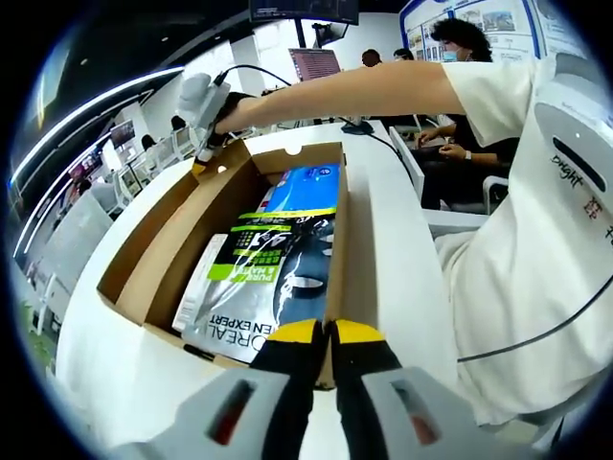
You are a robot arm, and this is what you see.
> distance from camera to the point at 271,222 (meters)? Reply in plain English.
The point at 271,222 appears at a camera distance of 0.210 meters.
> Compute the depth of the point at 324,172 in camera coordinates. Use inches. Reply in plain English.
Along the camera's viewing axis, the point at 324,172 is 11.0 inches out.
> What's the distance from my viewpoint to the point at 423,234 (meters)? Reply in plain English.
From where the picture was taken, the point at 423,234 is about 0.248 meters away.
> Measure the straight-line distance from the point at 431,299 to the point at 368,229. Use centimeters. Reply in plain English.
Measured point to point, the point at 431,299 and the point at 368,229 are 12.8 centimeters apart.
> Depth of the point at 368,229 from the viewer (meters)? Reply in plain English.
Looking through the camera, the point at 368,229 is about 0.272 meters away.
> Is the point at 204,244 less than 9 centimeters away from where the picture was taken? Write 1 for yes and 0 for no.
0
